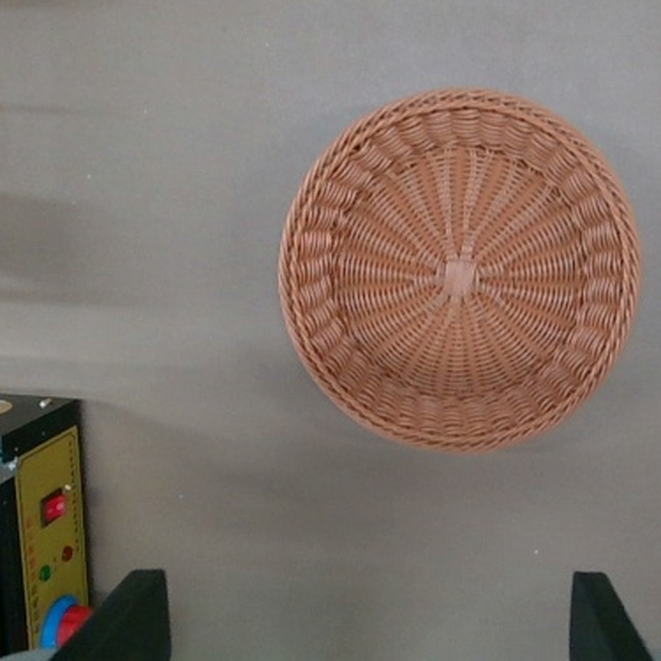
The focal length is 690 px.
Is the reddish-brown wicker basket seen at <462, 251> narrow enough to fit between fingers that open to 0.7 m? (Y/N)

Y

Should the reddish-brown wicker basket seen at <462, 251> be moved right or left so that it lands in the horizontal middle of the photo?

left

